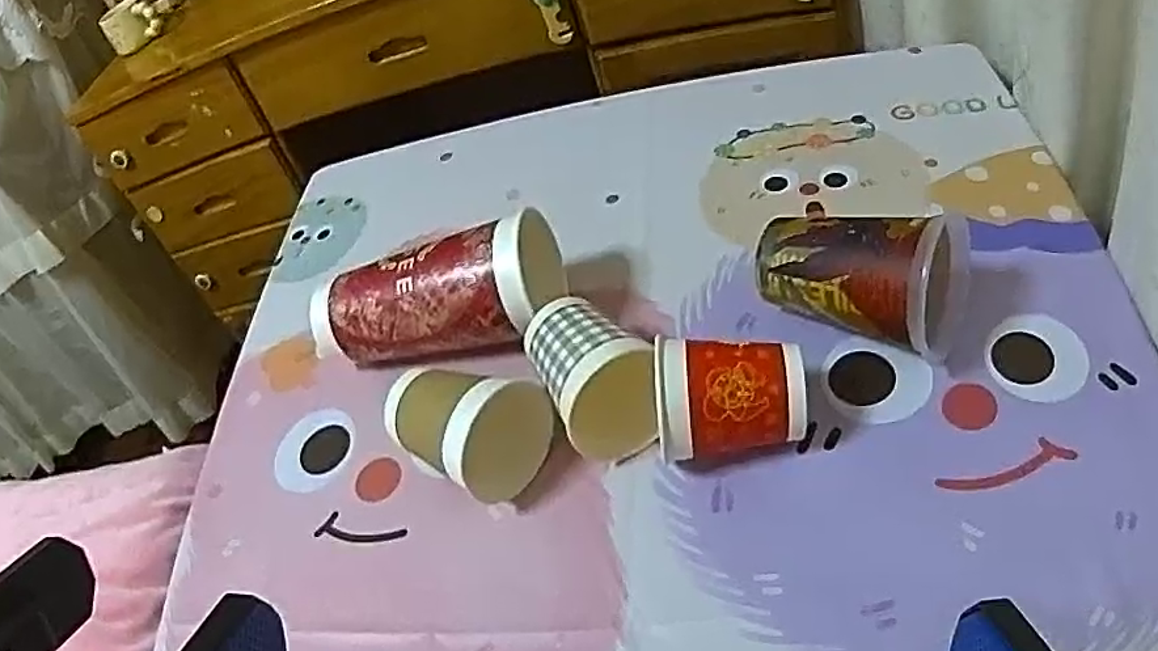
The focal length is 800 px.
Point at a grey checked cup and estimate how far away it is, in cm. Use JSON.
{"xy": [591, 364], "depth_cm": 49.1}
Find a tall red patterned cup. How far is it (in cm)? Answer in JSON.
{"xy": [434, 305], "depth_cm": 58.0}
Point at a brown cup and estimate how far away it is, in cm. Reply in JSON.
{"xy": [469, 432], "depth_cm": 49.0}
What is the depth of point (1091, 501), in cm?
42.7
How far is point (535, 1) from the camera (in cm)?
129.2
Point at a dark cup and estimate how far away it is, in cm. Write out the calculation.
Location: (853, 275)
Edge pixels: (835, 326), (871, 216)
Span in pixels = sqrt((871 - 835)^2 + (326 - 216)^2) = 116 px
Real span ≈ 7.8 cm
Distance = focal length * real span / span in pixels = 800 * 7.8 / 116 = 53.8 cm
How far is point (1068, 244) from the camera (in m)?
0.55
